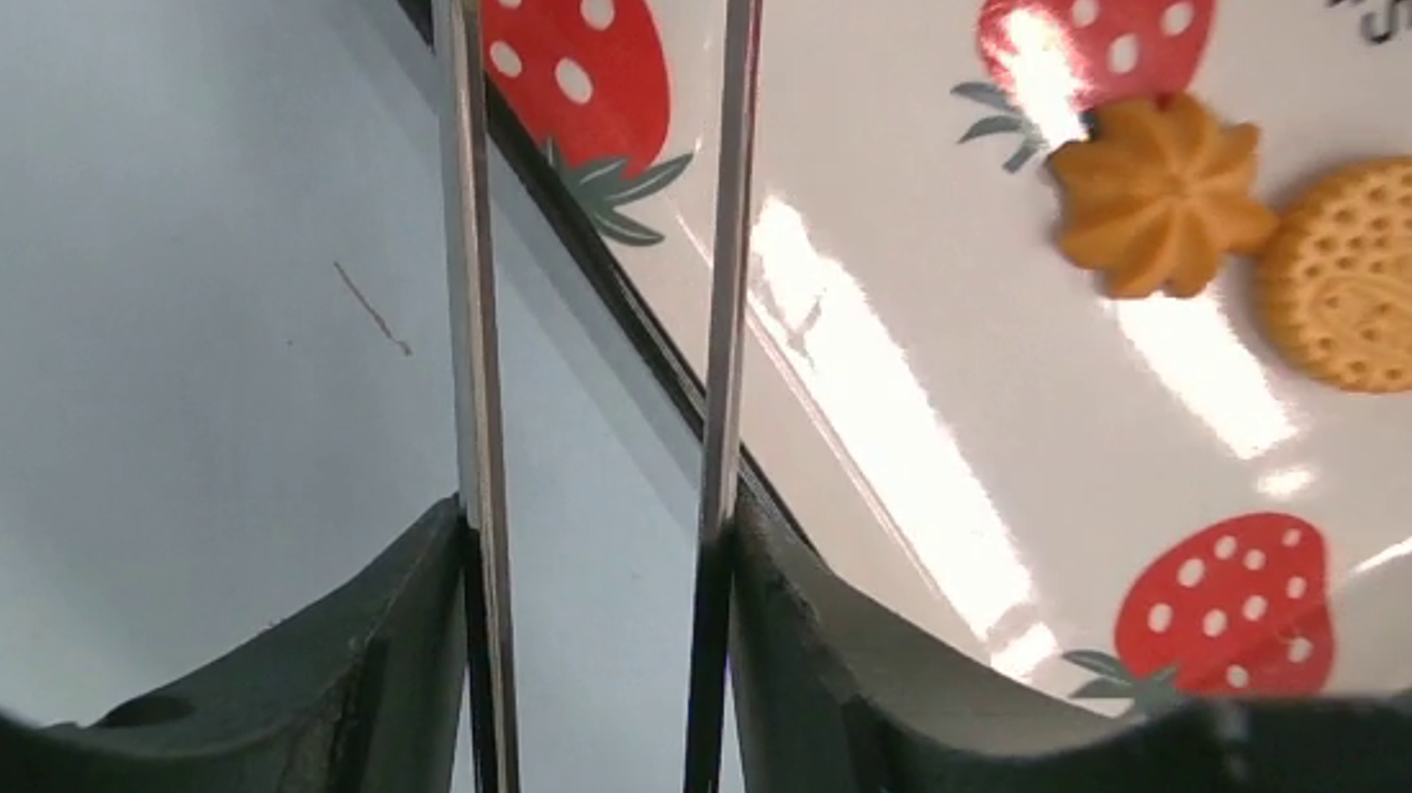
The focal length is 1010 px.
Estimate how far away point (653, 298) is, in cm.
21.0
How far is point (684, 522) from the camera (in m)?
0.224
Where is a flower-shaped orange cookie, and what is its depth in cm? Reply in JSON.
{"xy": [1156, 193], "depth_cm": 19.6}
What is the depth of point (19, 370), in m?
0.218
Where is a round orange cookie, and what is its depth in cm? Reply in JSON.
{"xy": [1338, 273], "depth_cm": 20.0}
